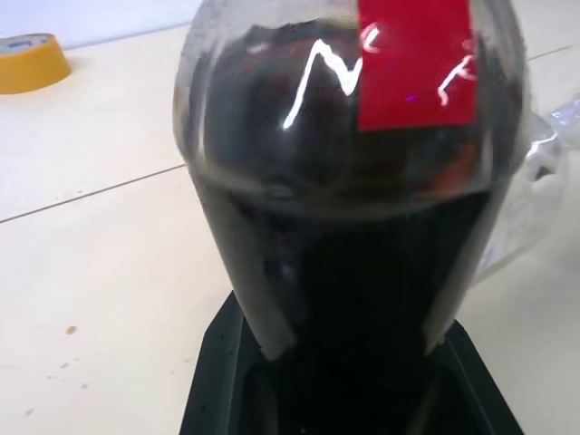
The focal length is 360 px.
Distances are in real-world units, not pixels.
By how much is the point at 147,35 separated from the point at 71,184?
385mm

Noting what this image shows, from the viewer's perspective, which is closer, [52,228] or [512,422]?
[512,422]

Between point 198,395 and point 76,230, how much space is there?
0.189 meters

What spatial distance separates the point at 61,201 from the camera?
9.13 inches

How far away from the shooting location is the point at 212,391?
5.9 centimetres

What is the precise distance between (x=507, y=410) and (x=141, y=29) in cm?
62.4

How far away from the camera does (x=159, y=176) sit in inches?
9.60

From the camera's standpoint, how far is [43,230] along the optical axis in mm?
213

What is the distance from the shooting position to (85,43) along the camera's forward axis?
20.09 inches

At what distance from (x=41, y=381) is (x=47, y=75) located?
0.378 meters

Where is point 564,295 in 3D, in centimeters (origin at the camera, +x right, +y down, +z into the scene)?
(12.1, 3.3, 15.5)

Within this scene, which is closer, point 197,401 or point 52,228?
point 197,401

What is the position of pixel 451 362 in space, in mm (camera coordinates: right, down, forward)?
(31, 27, 68)

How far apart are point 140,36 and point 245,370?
59.6 cm

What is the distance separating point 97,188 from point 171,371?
0.495 ft

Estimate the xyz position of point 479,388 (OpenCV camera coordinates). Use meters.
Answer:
(0.034, 0.030, 0.063)

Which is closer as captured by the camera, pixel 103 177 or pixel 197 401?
pixel 197 401

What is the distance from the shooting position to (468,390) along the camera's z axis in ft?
0.204

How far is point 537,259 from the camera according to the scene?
170mm

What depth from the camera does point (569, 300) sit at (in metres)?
0.153

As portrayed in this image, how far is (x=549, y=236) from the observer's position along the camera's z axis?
0.180 metres
